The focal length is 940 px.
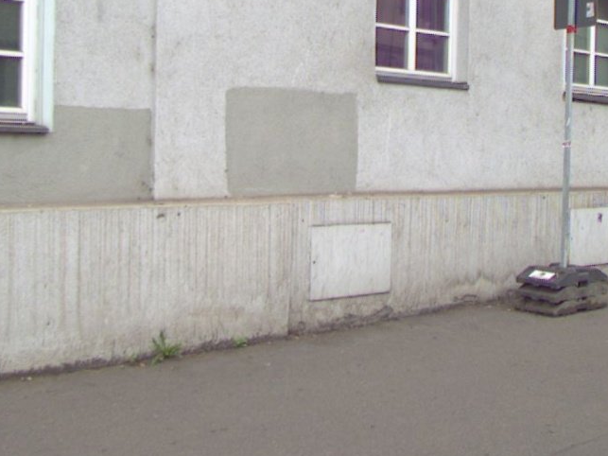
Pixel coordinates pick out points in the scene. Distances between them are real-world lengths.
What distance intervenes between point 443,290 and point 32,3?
3951mm

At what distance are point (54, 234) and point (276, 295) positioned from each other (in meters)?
1.69

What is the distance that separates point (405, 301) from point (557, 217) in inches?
81.8

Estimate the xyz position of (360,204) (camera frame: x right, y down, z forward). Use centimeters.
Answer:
(42, -17, 706)

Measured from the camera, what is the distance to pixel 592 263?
7.95 meters

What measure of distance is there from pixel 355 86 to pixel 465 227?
5.24ft

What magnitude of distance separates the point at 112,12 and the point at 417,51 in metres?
2.87

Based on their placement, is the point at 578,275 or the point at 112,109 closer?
the point at 112,109

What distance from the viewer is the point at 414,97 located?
7505 millimetres

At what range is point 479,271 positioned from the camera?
316 inches

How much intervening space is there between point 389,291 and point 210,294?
1.68 m

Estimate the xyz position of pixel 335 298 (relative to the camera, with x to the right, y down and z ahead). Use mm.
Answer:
(227, 490, 6954)

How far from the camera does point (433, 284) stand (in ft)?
25.1

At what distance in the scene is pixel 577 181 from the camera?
9037mm

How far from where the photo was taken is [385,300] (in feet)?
23.8

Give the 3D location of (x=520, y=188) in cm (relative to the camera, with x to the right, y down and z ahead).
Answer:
(193, -34, 837)

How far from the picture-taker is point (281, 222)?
21.5 ft

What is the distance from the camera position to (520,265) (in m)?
8.35

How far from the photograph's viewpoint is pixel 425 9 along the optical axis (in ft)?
26.4
